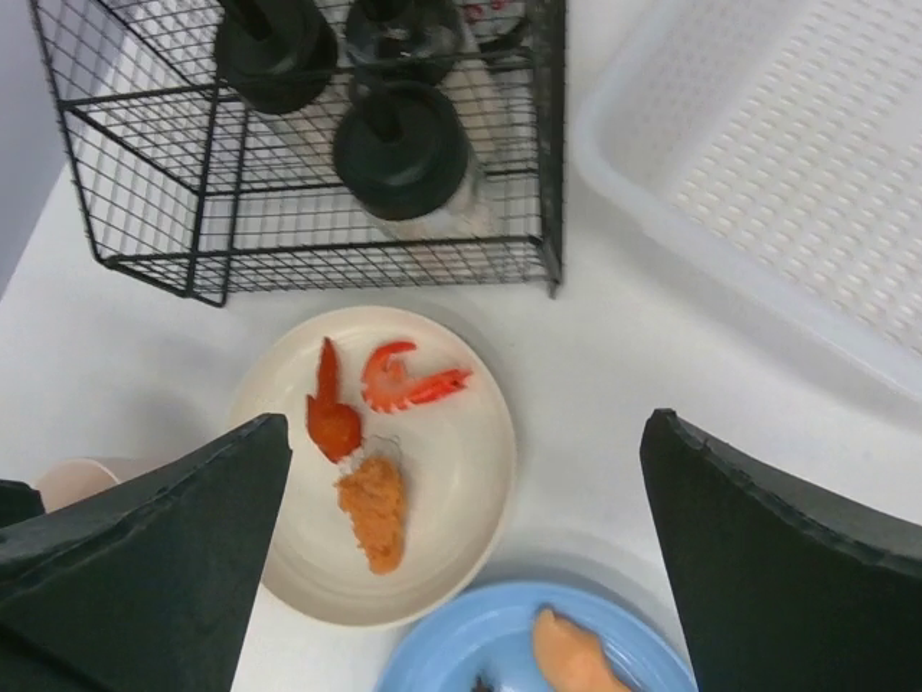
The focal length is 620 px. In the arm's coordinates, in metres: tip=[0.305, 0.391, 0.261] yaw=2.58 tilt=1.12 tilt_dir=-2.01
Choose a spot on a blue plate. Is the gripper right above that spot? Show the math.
Blue plate: at (471, 640)
Going straight down, the gripper lands at: (571, 464)
Error right in the image ≈ -0.061 m
Error up in the image ≈ -0.101 m
Image right, in the arm's axes = (cos(yaw), sin(yaw)) = (cos(2.58), sin(2.58)) = (-0.846, 0.533)
Image up, in the arm's axes = (-sin(yaw), cos(yaw)) = (-0.533, -0.846)
Move = error right · image right + error up · image up = -0.061 · (-0.846, 0.533) + (-0.101) · (-0.533, -0.846) = (0.105, 0.053) m
Target = tip + move = (0.305, 0.391) + (0.105, 0.053) = (0.410, 0.444) m
Length of the move = √(0.105² + 0.053²) = 0.118 m
Lined up (within 0.02 m)? 0.118 ≥ 0.02, so no
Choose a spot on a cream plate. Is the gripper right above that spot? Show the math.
Cream plate: at (454, 436)
Going straight down, the gripper lands at: (571, 464)
Error right in the image ≈ -0.073 m
Error up in the image ≈ 0.019 m
Image right, in the arm's axes = (cos(yaw), sin(yaw)) = (cos(2.58), sin(2.58)) = (-0.846, 0.533)
Image up, in the arm's axes = (-sin(yaw), cos(yaw)) = (-0.533, -0.846)
Move = error right · image right + error up · image up = -0.073 · (-0.846, 0.533) + 0.019 · (-0.533, -0.846) = (0.052, -0.055) m
Target = tip + move = (0.305, 0.391) + (0.052, -0.055) = (0.357, 0.336) m
Length of the move = √(0.052² + (-0.055)²) = 0.076 m
Lined up (within 0.02 m)? 0.076 ≥ 0.02, so no
